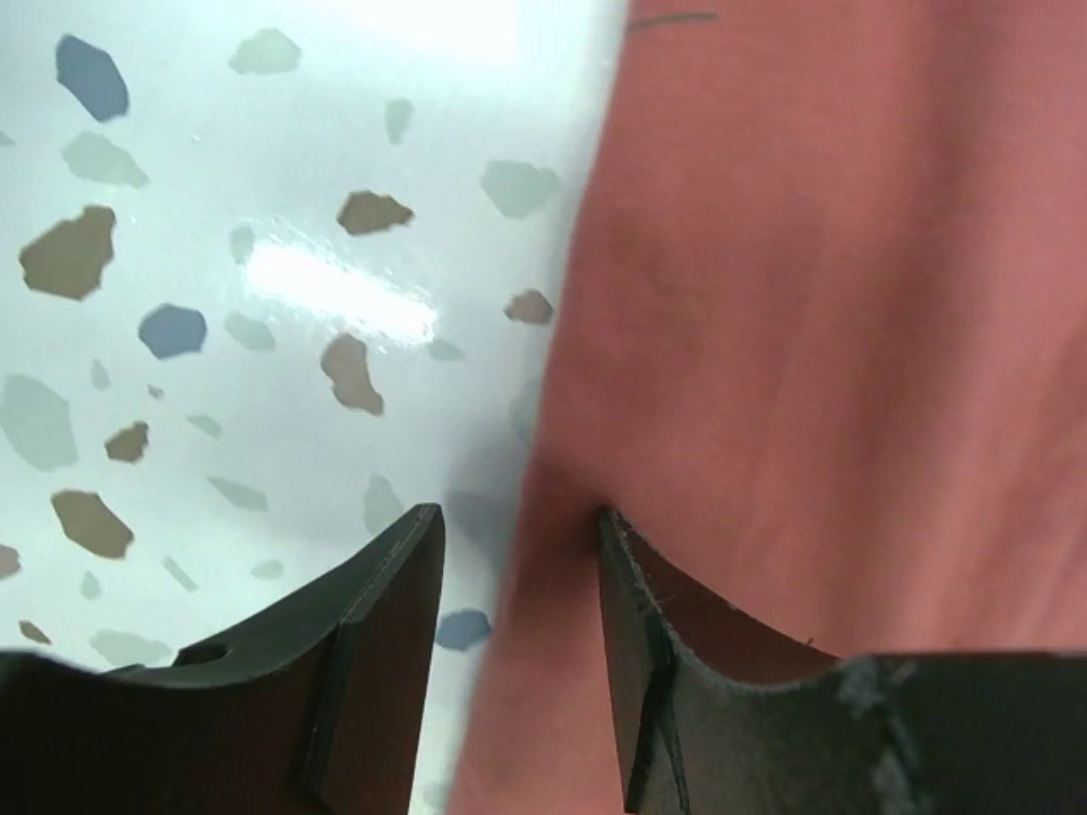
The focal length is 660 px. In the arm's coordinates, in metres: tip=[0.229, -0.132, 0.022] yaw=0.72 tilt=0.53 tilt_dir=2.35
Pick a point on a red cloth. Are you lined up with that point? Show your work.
Red cloth: at (817, 372)
Where the gripper would land: (521, 501)
Error right in the picture ≈ 0.066 m
Error up in the picture ≈ 0.033 m
Picture right, in the arm's axes = (cos(yaw), sin(yaw)) = (cos(0.72), sin(0.72)) = (0.752, 0.659)
Picture up, in the arm's axes = (-sin(yaw), cos(yaw)) = (-0.659, 0.752)
Move = error right × picture right + error up × picture up = 0.066 × (0.752, 0.659) + 0.033 × (-0.659, 0.752) = (0.028, 0.068) m
Target = tip + move = (0.229, -0.132) + (0.028, 0.068) = (0.257, -0.064) m
Distance to move = √(0.028² + 0.068²) = 0.074 m
Lined up (within 0.02 m)? 0.074 ≥ 0.02, so no
